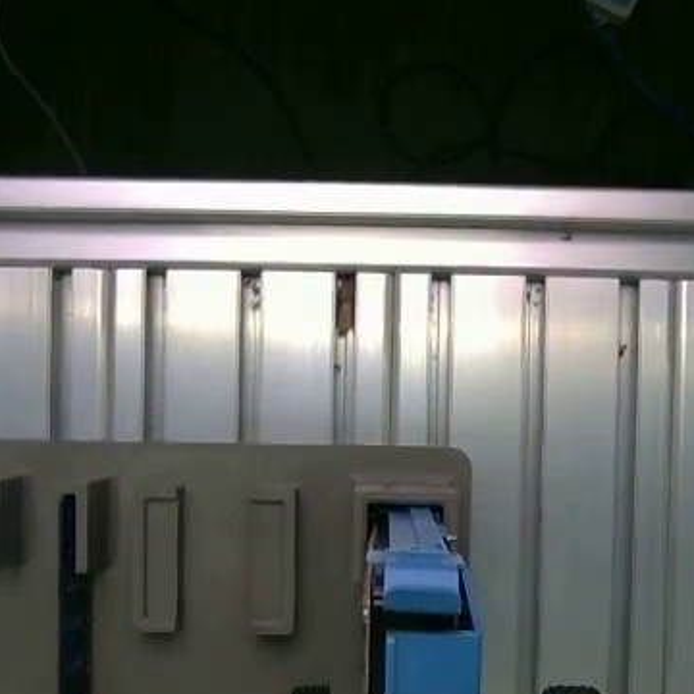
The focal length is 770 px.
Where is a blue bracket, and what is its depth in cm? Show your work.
Location: (430, 675)
Endpoints: (387, 633), (481, 627)
Span in pixels = √((481 − 387)² + (633 − 627)²) = 94 px
True span ≈ 2.1 cm
Depth = focal length × true span ÷ span in pixels = 770 × 2.1 ÷ 94 = 17.2 cm
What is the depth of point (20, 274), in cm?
32.1
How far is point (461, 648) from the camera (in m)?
0.164
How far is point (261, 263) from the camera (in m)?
0.323
